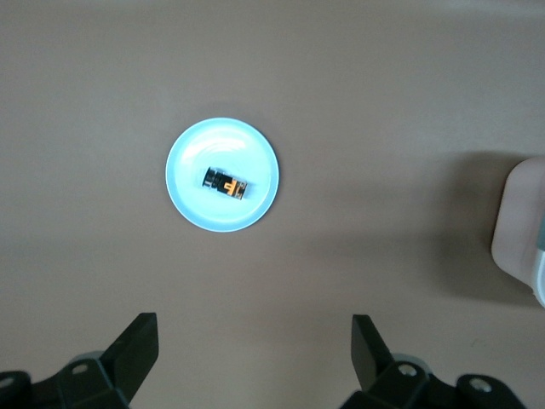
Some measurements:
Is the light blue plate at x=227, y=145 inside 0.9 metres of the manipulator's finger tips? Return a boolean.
true
